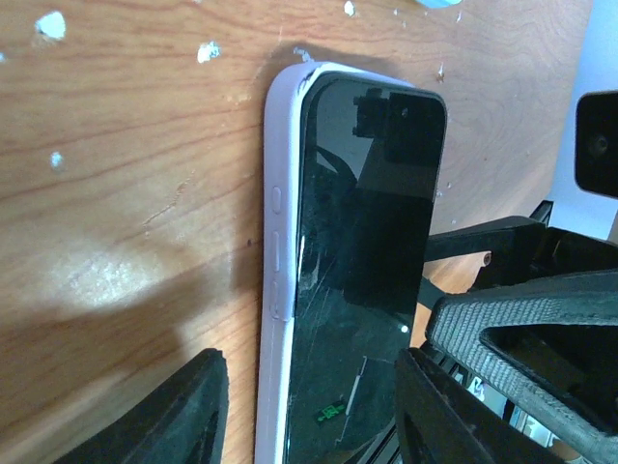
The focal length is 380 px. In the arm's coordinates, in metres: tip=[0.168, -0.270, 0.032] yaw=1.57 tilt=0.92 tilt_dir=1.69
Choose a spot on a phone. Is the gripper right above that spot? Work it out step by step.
Phone: at (357, 243)
Spot straight below the gripper: (238, 333)
Error right in the picture ≈ 0.034 m
Error up in the picture ≈ 0.022 m
Picture right, in the arm's axes = (cos(yaw), sin(yaw)) = (cos(1.57), sin(1.57)) = (0.001, 1.000)
Picture up, in the arm's axes = (-sin(yaw), cos(yaw)) = (-1.000, 0.001)
Move = error right × picture right + error up × picture up = 0.034 × (0.001, 1.000) + 0.022 × (-1.000, 0.001) = (-0.022, 0.034) m
New position = tip + move = (0.168, -0.270) + (-0.022, 0.034) = (0.146, -0.236) m
Distance to move = √((-0.022)² + 0.034²) = 0.040 m
Lined up (within 0.02 m)? 0.040 ≥ 0.02, so no
